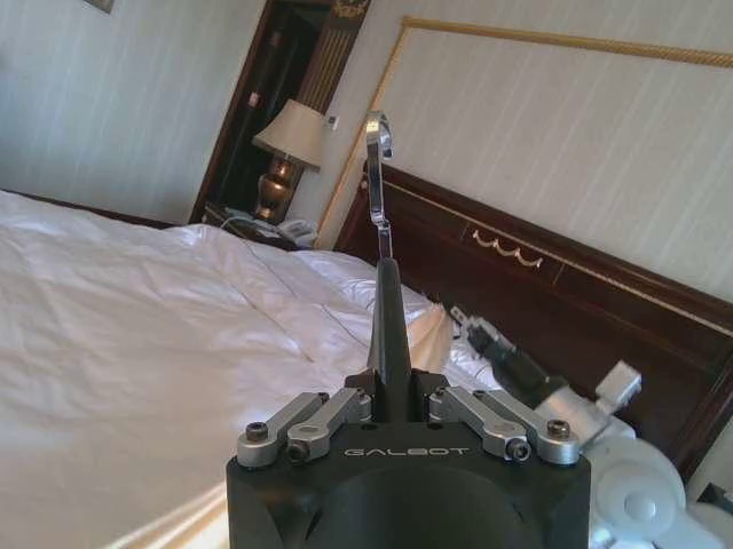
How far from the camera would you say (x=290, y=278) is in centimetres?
162.4

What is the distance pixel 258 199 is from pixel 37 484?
242.6 centimetres

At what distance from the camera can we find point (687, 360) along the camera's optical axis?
1536mm

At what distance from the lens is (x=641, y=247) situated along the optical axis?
1712 millimetres

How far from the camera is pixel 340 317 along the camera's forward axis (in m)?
1.407

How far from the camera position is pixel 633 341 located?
1.644 meters

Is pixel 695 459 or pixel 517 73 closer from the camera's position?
pixel 695 459

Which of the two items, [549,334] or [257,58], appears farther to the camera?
[257,58]

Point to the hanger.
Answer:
(376, 183)

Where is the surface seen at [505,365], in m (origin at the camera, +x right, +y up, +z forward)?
(0.157, -0.098, 0.521)

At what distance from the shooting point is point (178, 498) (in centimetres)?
60.8

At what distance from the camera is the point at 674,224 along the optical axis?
1656mm

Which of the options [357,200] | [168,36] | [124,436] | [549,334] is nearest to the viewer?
[124,436]

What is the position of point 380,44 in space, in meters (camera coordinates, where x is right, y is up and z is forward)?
(0.070, 1.424, 2.698)

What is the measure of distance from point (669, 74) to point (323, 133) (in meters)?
1.750

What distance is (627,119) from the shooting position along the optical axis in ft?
5.917

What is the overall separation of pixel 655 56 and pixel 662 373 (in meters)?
1.230

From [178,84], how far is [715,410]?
3717 mm
